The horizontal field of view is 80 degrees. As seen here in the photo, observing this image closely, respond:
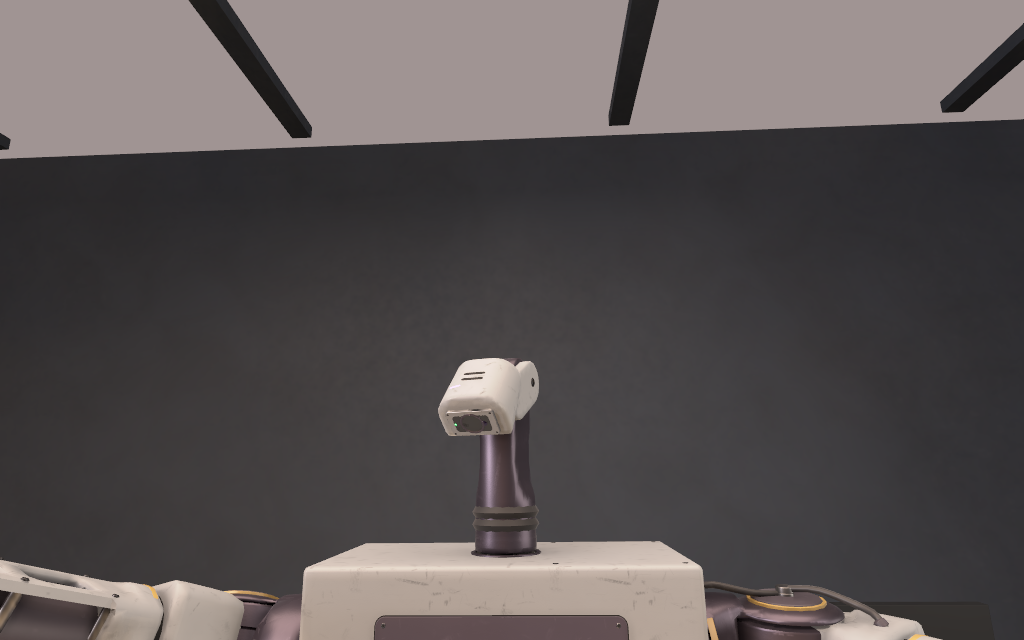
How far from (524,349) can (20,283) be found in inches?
103.32

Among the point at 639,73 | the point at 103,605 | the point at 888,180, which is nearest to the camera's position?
the point at 103,605

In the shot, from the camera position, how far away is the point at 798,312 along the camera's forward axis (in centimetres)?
289.3

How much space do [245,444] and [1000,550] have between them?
3.375 m

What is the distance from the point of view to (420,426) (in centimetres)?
285.4

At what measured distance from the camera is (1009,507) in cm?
263.6

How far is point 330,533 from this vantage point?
2.756m

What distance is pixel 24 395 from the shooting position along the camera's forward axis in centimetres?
299.2

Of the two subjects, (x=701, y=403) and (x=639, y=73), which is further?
(x=701, y=403)

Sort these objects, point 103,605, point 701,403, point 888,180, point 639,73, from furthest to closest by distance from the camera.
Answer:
point 888,180, point 701,403, point 639,73, point 103,605

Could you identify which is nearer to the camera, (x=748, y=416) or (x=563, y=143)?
(x=748, y=416)

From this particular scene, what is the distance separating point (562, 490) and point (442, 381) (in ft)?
2.460

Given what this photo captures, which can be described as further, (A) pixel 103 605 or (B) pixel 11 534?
(B) pixel 11 534

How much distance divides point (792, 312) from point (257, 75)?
8.662 feet

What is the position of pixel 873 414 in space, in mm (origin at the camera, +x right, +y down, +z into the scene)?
(1638, 428, 2761)

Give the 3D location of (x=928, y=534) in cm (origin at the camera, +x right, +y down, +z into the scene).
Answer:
(179.6, 92.5, 262.6)

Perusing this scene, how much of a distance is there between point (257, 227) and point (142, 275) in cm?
62.8

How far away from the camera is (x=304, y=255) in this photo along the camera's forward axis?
3097 mm

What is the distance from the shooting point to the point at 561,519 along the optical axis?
8.923 feet

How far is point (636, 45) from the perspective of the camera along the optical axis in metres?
2.453

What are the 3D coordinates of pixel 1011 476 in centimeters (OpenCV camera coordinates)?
(218.6, 68.5, 266.6)

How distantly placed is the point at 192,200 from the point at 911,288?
11.893 ft

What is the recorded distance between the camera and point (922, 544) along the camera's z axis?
8.589 ft
